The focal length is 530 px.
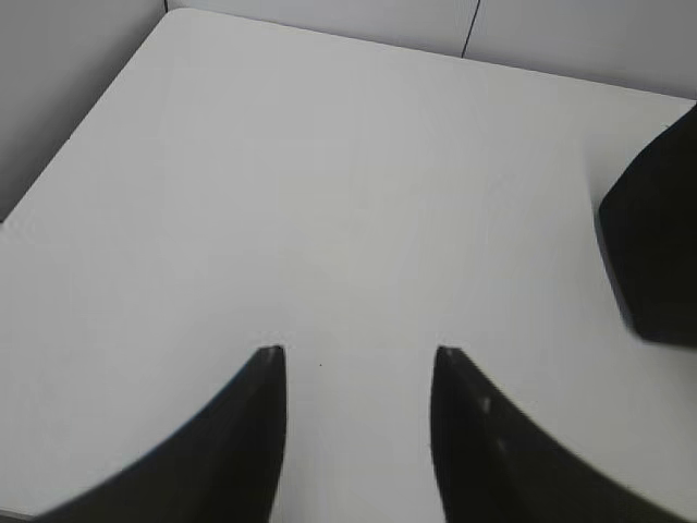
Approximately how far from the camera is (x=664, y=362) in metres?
0.425

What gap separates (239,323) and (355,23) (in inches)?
18.04

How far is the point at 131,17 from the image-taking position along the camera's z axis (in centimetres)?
64.4

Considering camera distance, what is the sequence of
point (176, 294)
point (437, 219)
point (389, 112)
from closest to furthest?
point (176, 294) < point (437, 219) < point (389, 112)

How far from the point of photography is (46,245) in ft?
1.405

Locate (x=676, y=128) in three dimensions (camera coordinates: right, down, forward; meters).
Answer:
(0.267, -0.094, 0.439)

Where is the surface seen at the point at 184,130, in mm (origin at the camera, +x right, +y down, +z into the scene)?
(-165, -114, 542)

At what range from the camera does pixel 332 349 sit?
39.8 cm

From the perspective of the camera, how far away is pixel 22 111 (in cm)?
49.7

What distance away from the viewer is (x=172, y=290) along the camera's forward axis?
41.5 cm

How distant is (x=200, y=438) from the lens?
8.0 centimetres

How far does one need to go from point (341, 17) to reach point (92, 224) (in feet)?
1.368

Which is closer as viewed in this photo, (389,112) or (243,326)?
(243,326)

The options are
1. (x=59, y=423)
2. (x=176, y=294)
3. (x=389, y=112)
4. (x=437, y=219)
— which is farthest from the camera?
(x=389, y=112)

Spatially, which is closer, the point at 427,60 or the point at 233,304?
the point at 233,304

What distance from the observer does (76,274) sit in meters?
0.414

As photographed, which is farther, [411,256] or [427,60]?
[427,60]

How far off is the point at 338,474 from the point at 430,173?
311 millimetres

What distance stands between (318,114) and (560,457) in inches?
21.37

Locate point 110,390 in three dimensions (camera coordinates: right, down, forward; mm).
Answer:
(-157, 97, 357)

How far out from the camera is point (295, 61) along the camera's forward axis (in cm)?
65.3

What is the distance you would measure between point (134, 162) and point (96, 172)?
3.4cm

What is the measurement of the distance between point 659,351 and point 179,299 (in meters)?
0.380
